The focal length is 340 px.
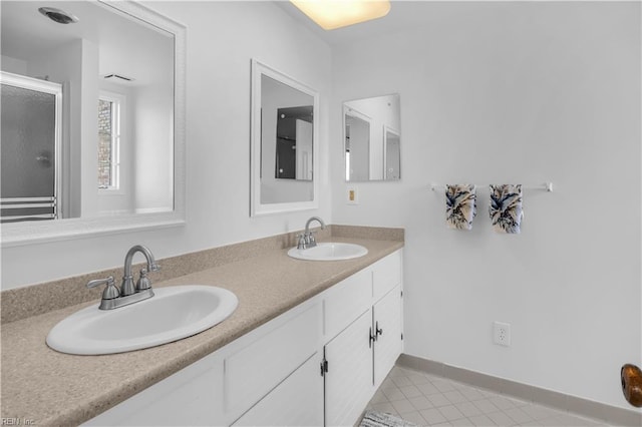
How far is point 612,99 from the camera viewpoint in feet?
5.74

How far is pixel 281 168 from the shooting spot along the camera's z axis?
6.70ft

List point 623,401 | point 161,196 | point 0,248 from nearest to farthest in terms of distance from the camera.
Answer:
point 0,248 → point 161,196 → point 623,401

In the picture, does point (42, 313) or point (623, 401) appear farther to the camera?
point (623, 401)

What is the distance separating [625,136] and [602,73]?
347mm

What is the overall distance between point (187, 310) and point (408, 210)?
1.57 metres

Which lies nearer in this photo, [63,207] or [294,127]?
[63,207]

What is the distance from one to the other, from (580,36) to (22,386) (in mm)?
2585

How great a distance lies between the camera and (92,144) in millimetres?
1136

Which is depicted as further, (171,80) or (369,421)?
(369,421)

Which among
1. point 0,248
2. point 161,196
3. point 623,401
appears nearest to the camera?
point 0,248

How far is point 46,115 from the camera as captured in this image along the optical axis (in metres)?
1.02

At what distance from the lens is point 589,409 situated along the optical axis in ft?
6.03

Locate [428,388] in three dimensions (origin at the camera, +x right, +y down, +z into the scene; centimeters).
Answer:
(66, 107, 211)

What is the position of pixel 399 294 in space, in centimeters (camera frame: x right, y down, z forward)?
(52, 53, 227)

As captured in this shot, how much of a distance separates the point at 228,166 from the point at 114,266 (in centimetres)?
67

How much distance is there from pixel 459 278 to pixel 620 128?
1.13 metres

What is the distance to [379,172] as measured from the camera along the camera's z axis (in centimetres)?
238

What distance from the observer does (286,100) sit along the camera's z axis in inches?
81.8

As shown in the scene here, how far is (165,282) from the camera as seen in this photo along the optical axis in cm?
135

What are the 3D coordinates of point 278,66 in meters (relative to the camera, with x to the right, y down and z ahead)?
(-0.25, -0.86, 2.01)

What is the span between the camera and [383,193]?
7.82 ft

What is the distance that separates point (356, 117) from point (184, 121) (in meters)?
1.35
